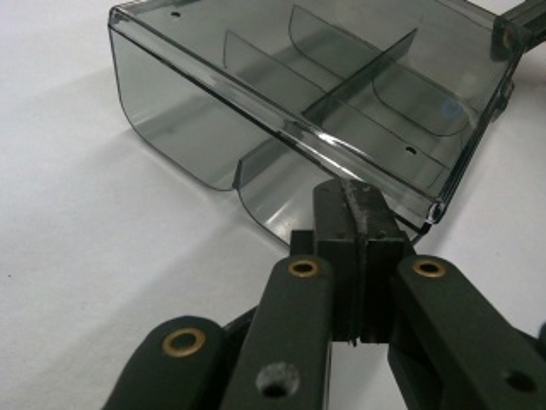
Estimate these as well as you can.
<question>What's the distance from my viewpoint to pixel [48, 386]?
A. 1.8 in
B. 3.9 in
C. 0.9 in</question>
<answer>B</answer>
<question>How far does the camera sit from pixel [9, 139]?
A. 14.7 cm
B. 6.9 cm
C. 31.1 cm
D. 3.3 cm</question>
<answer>A</answer>
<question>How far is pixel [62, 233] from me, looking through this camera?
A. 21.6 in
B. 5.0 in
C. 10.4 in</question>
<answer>B</answer>
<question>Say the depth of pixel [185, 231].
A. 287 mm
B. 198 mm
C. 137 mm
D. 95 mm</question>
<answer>C</answer>
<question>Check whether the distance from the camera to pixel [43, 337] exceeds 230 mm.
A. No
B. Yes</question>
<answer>A</answer>
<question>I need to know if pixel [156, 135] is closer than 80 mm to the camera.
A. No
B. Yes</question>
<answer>A</answer>
